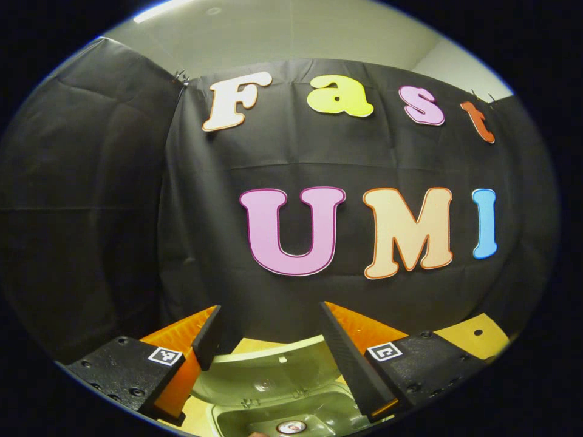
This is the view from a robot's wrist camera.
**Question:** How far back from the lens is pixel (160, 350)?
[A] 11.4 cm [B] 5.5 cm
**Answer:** [B] 5.5 cm

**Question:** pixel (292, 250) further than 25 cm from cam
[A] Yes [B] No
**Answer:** [A] Yes

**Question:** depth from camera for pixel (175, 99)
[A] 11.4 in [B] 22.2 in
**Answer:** [B] 22.2 in

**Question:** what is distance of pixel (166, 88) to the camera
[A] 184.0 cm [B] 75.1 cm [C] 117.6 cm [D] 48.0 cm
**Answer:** [D] 48.0 cm

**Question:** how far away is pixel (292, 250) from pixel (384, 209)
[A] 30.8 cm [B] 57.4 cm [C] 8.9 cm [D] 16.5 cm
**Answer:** [A] 30.8 cm

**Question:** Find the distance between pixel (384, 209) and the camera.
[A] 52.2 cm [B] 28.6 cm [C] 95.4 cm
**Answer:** [A] 52.2 cm

